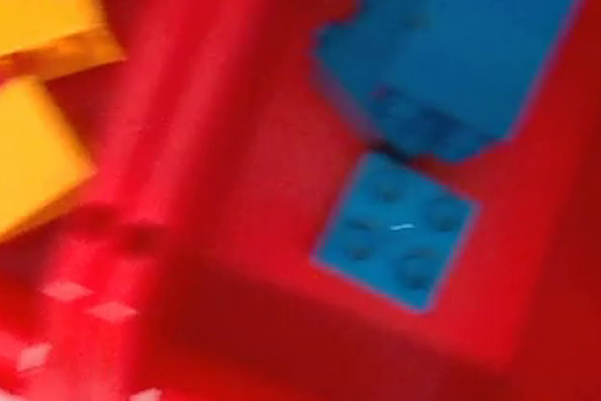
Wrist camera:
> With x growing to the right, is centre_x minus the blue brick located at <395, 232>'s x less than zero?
Yes
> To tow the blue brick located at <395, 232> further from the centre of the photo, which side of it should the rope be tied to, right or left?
Right
